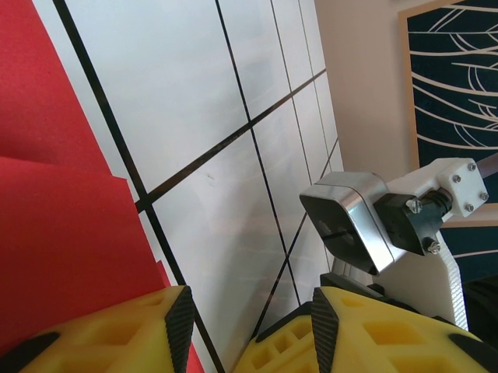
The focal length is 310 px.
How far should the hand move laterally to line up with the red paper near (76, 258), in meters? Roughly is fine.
0.04 meters left

